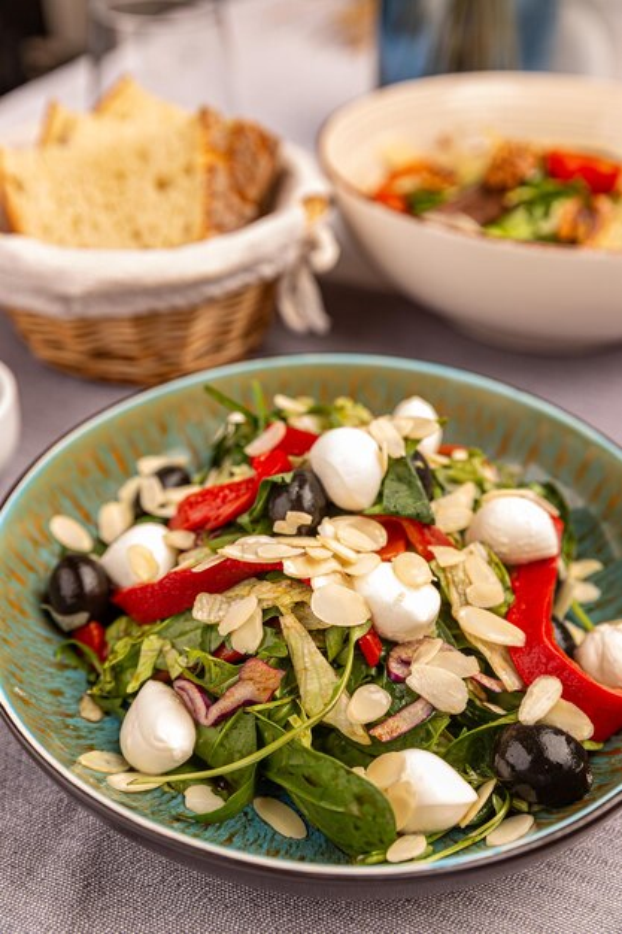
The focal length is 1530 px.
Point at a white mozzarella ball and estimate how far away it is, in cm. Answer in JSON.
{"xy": [422, 790], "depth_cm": 39.2}
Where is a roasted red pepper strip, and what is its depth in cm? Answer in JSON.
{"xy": [184, 588], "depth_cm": 44.1}
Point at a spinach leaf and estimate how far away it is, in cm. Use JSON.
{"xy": [331, 795], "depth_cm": 39.3}
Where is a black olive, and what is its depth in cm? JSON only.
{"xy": [542, 764], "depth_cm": 39.5}
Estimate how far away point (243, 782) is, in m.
0.41
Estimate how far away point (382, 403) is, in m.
0.55
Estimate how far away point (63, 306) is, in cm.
57.6
